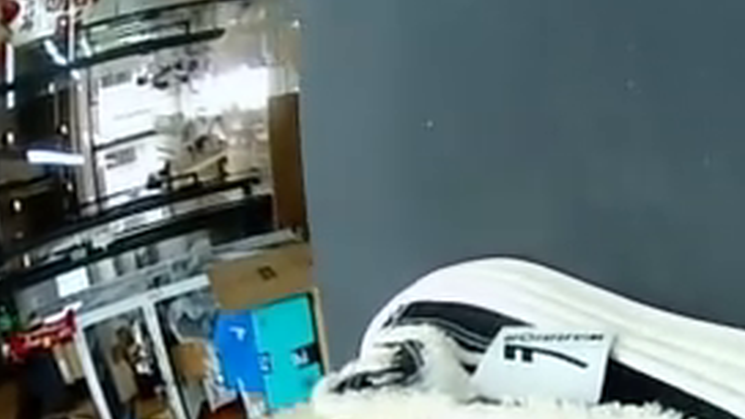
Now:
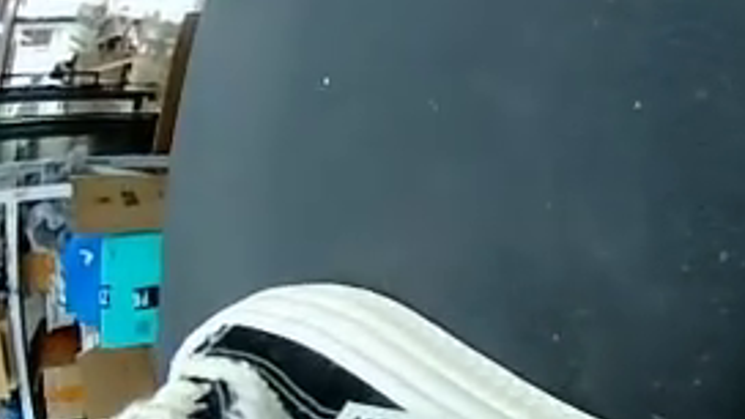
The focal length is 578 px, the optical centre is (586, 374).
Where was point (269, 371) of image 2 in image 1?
[443, 324]
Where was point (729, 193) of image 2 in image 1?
[702, 135]
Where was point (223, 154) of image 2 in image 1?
[361, 206]
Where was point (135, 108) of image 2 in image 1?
[245, 194]
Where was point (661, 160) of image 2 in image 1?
[659, 127]
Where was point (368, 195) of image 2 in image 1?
[488, 204]
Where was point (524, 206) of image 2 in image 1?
[590, 181]
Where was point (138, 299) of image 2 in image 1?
[298, 359]
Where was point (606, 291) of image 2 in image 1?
[652, 220]
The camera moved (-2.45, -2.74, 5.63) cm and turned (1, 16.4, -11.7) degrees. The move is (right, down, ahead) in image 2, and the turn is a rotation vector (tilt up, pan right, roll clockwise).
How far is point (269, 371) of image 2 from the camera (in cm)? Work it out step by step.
Same point in image 1: (443, 324)
Lens distortion: too large to triangulate
Depth by eye ~ 13.5 cm
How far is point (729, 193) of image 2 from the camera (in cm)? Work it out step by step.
Same point in image 1: (702, 135)
Lens distortion: too large to triangulate
Depth by eye ~ 9.9 cm
